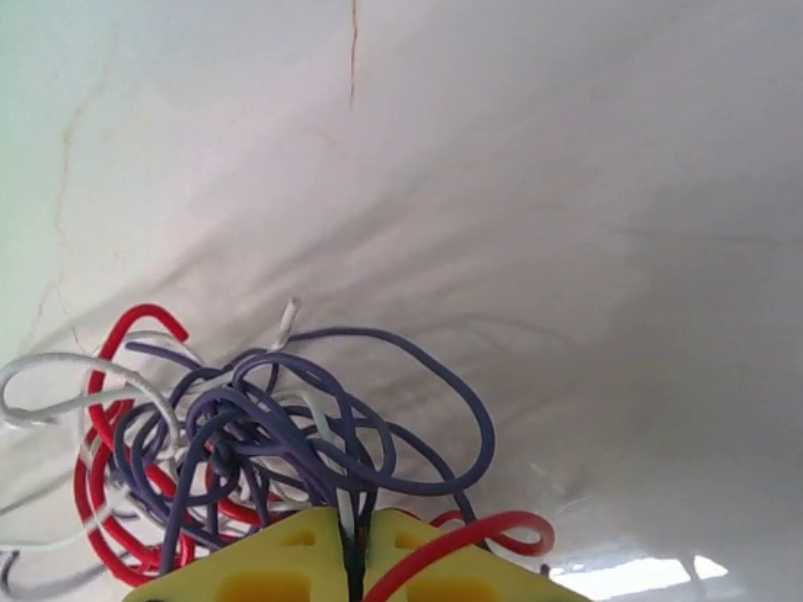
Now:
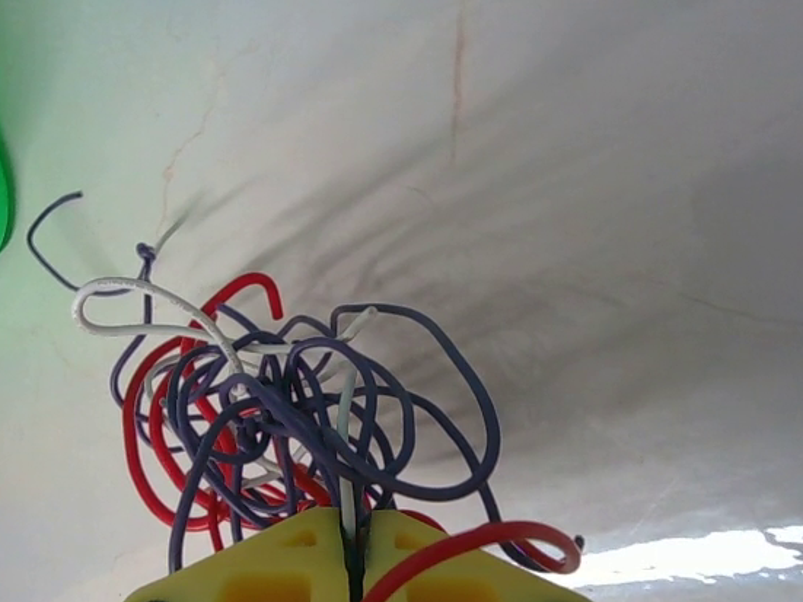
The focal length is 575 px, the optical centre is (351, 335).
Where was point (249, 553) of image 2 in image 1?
on the gripper
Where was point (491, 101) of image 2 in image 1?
[388, 28]
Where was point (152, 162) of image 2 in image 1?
[51, 127]
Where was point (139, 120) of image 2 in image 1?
[37, 82]
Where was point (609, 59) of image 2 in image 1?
out of view
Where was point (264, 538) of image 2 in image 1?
on the gripper
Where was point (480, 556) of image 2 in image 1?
on the gripper
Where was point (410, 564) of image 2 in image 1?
on the gripper
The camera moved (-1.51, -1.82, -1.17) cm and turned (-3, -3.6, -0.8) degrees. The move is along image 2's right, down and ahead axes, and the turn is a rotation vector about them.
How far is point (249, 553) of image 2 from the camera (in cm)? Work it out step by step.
Match in image 1: it moves with the camera, so can't triangulate
Depth: about 7.5 cm
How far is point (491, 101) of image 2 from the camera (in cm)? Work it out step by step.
Match in image 1: (388, 28)
Lens distortion: small
Corrected for the turn = (388, 28) rotated by (3, 3.6, 0.8) degrees = (431, -13)
Parallax in y = -13 - 101 = -114 px
Pixels from centre = -13 - 335 = -348 px
Depth = (focal length * move down - pixels from centre * move ahead) / parallax = (575 * (-1.82) - (-348) * (-1.17)) / (-114) = (-1046.5 - 407.16) / (-114) = -1453.66 / (-114) = 12.8 cm
